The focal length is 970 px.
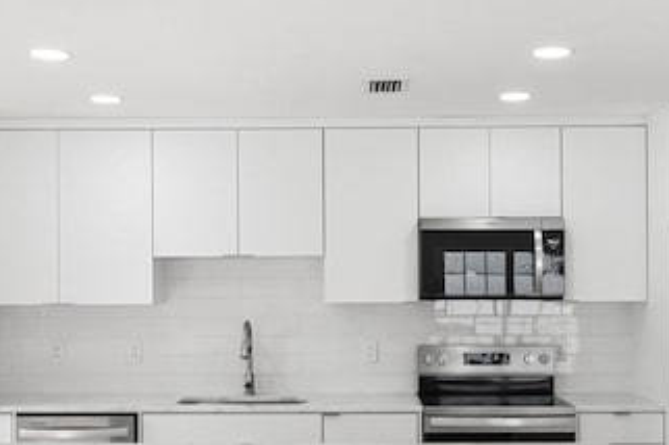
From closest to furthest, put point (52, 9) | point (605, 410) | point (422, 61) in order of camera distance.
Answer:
point (52, 9)
point (422, 61)
point (605, 410)

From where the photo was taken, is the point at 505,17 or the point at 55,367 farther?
the point at 55,367

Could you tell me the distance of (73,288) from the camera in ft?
17.2

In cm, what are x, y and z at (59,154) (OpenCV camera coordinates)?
(-148, -36, 528)

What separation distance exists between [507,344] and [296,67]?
2271 millimetres

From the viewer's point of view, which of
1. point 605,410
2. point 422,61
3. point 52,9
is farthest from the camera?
point 605,410

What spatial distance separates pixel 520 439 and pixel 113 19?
2.89m

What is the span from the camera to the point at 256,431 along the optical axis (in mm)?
4934

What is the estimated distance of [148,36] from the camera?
3572 mm

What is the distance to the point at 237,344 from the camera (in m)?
5.57

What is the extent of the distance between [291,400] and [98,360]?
4.03 feet

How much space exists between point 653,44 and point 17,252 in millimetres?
3408

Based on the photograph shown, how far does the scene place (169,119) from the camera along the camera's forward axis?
207 inches

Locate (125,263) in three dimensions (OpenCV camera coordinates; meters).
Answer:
(-1.13, 0.22, 5.25)

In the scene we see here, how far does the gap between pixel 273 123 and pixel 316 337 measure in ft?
4.11

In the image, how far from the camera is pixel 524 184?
5.20 metres

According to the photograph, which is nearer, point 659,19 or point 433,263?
point 659,19

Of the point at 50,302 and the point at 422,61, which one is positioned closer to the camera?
the point at 422,61

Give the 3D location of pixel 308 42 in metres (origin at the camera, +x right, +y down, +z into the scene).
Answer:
(-0.10, -0.66, 3.65)

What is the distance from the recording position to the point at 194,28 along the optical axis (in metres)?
3.46

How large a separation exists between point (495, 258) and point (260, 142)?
55.3 inches

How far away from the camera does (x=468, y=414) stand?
487 centimetres

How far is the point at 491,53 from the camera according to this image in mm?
3802
